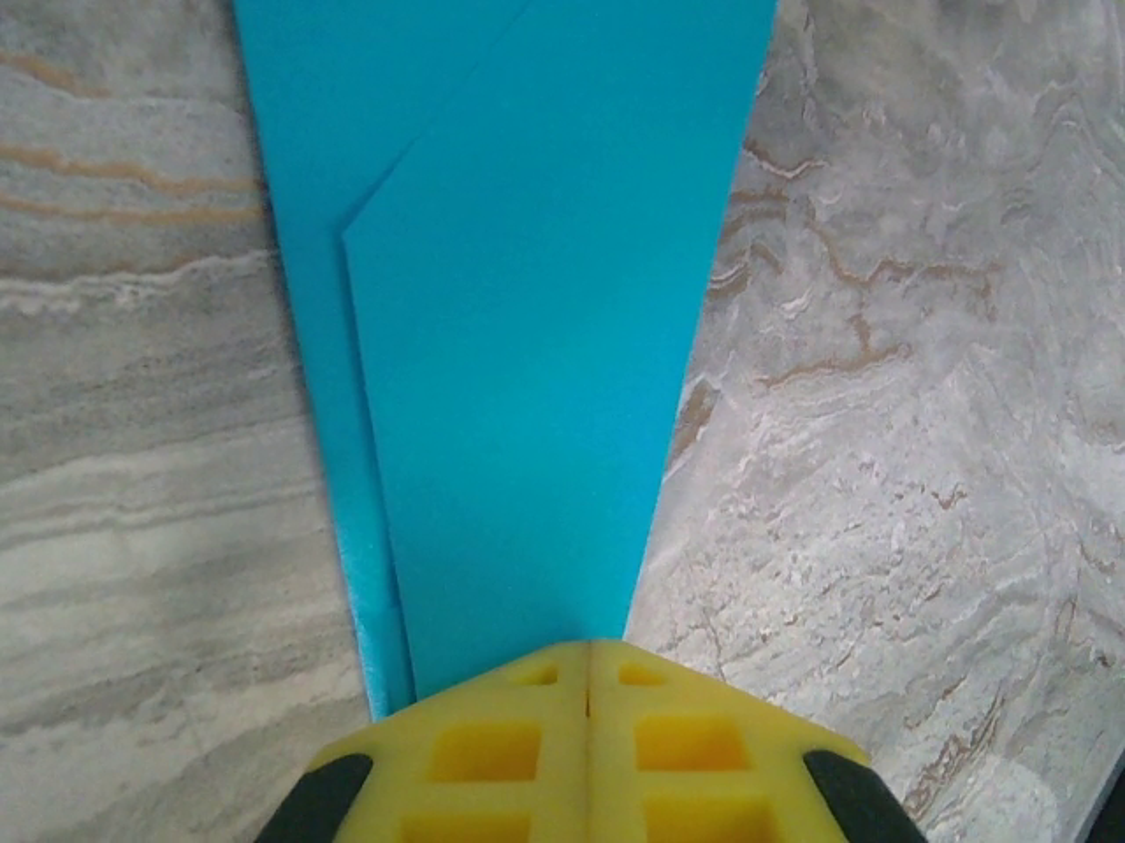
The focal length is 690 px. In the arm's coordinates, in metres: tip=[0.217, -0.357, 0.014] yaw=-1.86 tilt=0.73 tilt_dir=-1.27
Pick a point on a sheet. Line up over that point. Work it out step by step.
Sheet: pixel (529, 352)
Going straight down, the gripper lands at: (570, 675)
Error right in the image ≈ -0.009 m
Error up in the image ≈ 0.044 m
Image right, in the arm's axes = (cos(yaw), sin(yaw)) = (cos(-1.86), sin(-1.86)) = (-0.285, -0.958)
Image up, in the arm's axes = (-sin(yaw), cos(yaw)) = (0.958, -0.285)
Move = error right × image right + error up × image up = -0.009 × (-0.285, -0.958) + 0.044 × (0.958, -0.285) = (0.045, -0.004) m
Goal = tip + move = (0.217, -0.357) + (0.045, -0.004) = (0.262, -0.361) m
Length of the move = √(0.045² + (-0.004)²) = 0.045 m
Lined up before the move (within 0.02 m)? 0.045 ≥ 0.02, so no
